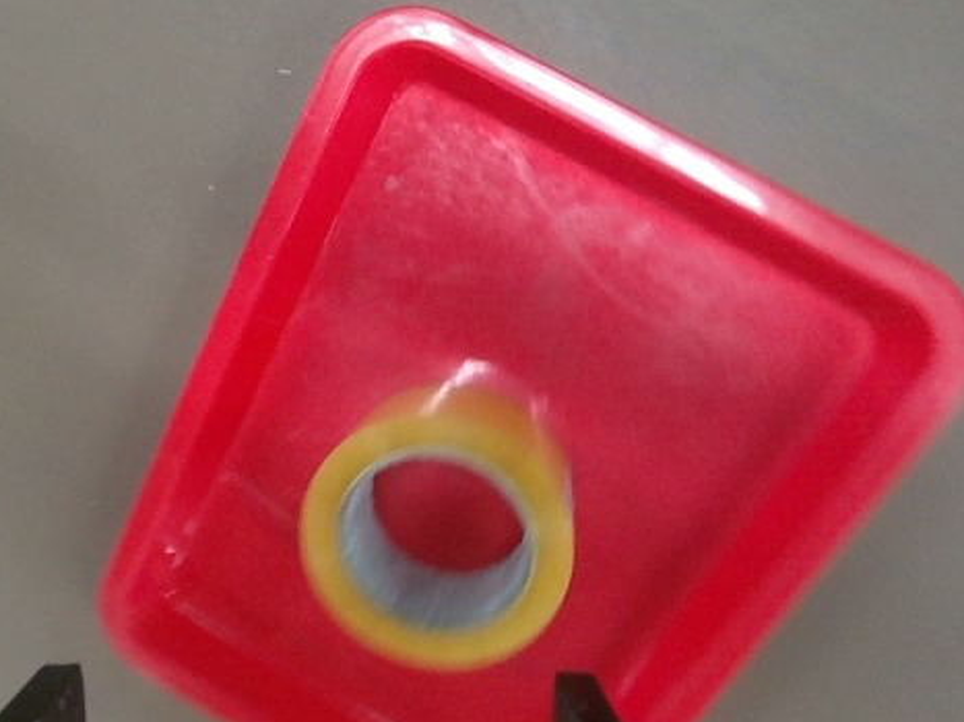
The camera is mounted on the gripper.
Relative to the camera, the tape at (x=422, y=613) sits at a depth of 0.350 m.
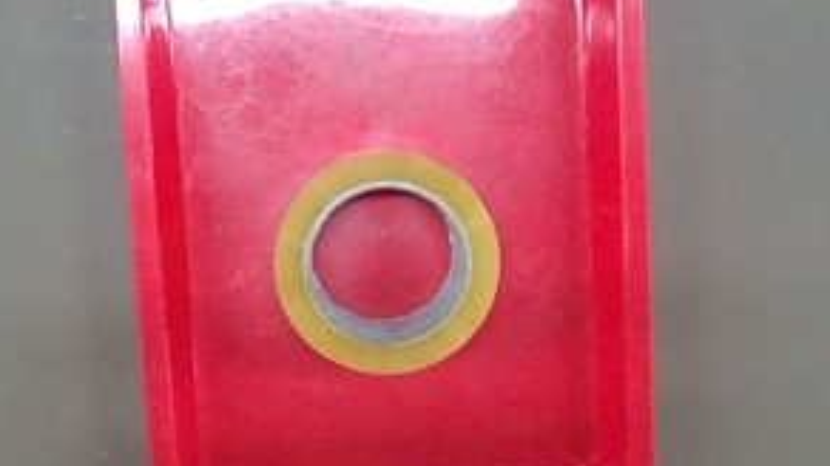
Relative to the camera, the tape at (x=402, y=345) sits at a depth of 0.550 m.
